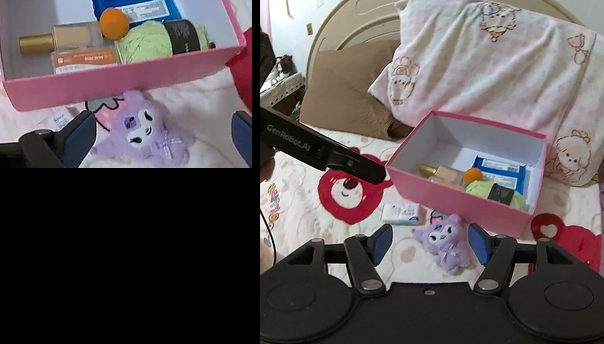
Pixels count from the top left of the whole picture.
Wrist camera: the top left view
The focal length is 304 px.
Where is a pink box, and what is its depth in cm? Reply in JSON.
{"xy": [117, 81], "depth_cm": 34.6}
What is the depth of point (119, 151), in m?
0.34
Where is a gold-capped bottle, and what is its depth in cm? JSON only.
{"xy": [60, 39], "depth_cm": 37.6}
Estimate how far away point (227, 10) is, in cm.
40.0
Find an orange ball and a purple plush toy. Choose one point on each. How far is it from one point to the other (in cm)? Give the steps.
Orange ball: pixel (114, 23), depth ≈ 40.0 cm
Purple plush toy: pixel (143, 134), depth ≈ 34.8 cm
Offset across the image ≈ 14.2 cm
Depth offset = 40.0 - 34.8 = 5.2 cm
Distance = √(offset across the image² + depth offset²) = √(14.2² + 5.2²) = 15.1 cm
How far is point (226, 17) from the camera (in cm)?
40.4
